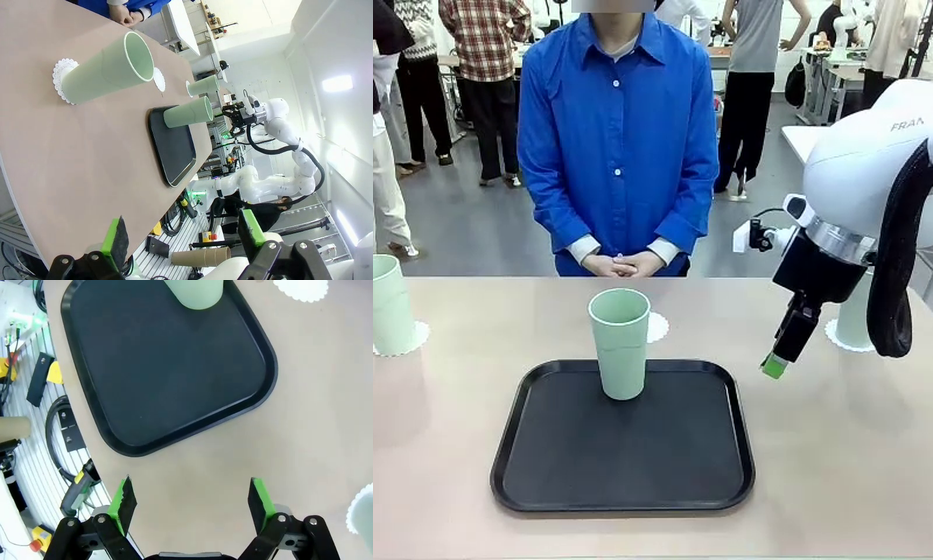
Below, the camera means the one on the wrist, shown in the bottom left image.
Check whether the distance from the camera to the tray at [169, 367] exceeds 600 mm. nope
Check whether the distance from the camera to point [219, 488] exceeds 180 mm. yep
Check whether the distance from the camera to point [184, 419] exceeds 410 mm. nope
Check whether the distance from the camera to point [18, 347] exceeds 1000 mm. nope
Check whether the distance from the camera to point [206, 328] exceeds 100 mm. yep
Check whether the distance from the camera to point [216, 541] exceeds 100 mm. yep
